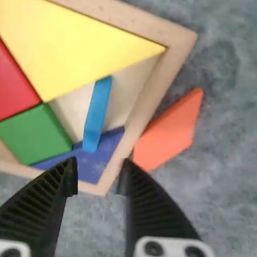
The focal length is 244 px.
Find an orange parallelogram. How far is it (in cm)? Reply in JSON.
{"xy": [169, 129], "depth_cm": 14.7}
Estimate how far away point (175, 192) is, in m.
0.187
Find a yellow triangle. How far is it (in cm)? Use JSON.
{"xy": [64, 48], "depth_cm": 11.9}
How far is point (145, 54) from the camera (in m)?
0.120
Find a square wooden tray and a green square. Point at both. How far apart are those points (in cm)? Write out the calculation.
Square wooden tray: pixel (172, 57), depth ≈ 12.2 cm
Green square: pixel (32, 133), depth ≈ 14.7 cm
Offset across the image ≈ 8.6 cm
Depth offset = 14.7 - 12.2 = 2.5 cm
Total distance = √(offset across the image² + depth offset²) = √(8.6² + 2.5²) = 9.0 cm
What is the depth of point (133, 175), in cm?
11.2
